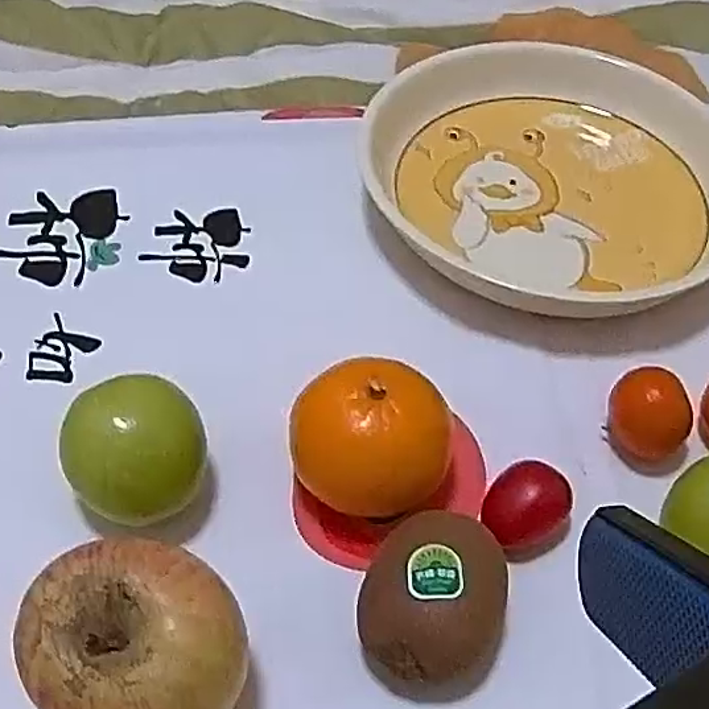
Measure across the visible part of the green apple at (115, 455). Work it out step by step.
True size ≈ 5.3 cm
Edges: (61, 469), (204, 433)
Size in pixels = √((204 - 61)² + (469 - 433)²) = 147 px
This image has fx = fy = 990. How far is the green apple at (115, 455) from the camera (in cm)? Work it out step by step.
Depth = focal length · true size / size in pixels = 990 · 5.3 / 147 = 35.7 cm
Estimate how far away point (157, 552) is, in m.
0.292
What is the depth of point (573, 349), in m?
0.411
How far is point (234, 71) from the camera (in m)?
0.881
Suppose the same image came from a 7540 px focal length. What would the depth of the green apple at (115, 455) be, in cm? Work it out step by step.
Depth = focal length · true size / size in pixels = 7540 · 5.3 / 147 = 271.9 cm
